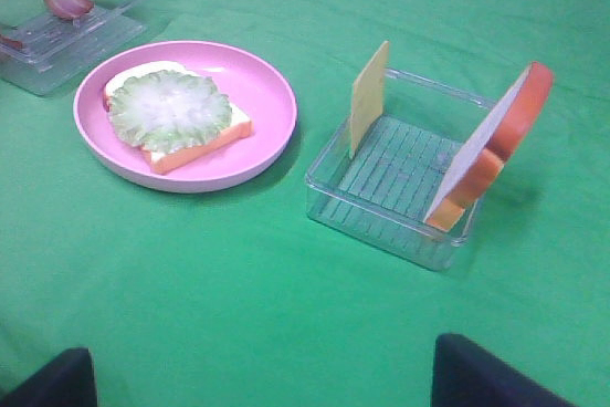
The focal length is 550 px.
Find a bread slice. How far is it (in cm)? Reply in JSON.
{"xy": [161, 162], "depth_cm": 48.0}
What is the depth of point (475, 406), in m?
0.100
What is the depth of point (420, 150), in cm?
54.4
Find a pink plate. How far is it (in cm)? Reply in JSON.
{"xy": [252, 83], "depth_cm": 57.4}
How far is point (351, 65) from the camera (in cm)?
63.3
